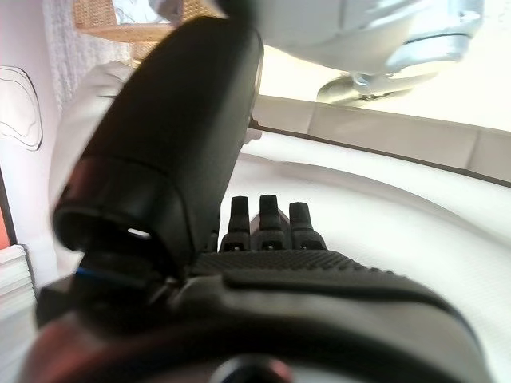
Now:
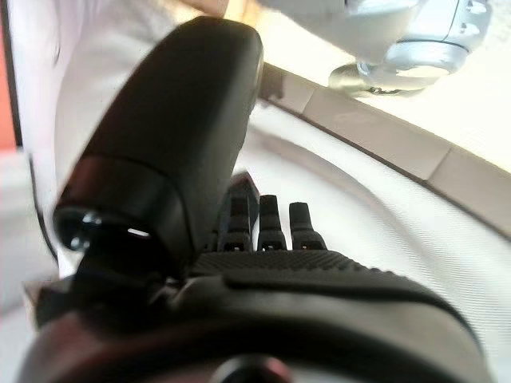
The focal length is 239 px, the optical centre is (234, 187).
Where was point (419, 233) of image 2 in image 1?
[489, 228]
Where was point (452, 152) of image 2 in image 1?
[484, 135]
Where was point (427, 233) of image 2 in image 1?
[497, 226]
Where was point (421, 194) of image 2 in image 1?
[472, 186]
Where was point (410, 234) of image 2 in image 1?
[482, 232]
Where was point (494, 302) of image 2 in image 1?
out of view
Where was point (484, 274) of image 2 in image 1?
out of view
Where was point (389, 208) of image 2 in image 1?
[447, 210]
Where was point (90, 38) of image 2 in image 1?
[79, 112]
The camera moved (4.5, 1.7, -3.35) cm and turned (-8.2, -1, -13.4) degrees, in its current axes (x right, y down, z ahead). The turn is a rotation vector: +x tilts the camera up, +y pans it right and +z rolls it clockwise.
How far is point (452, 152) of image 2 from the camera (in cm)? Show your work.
Same point in image 1: (484, 135)
Lens distortion: small
With the camera's turn undone = (484, 135) rotated by (8.2, 1, 13.4) degrees = (509, 161)
Shift in x = 509 - 452 = 57 px
Pixels from centre = 509 - 234 = 275 px
Depth = (focal length * move right - pixels from centre * move ahead) / shift = (239 * 4.5 - 275 * (-3.35)) / 57 = (1075.5 - (-921.25)) / 57 = 1996.75 / 57 = 35.0 cm
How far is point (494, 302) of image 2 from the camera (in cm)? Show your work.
Same point in image 1: out of view, so can't triangulate
Depth ~ 26.5 cm
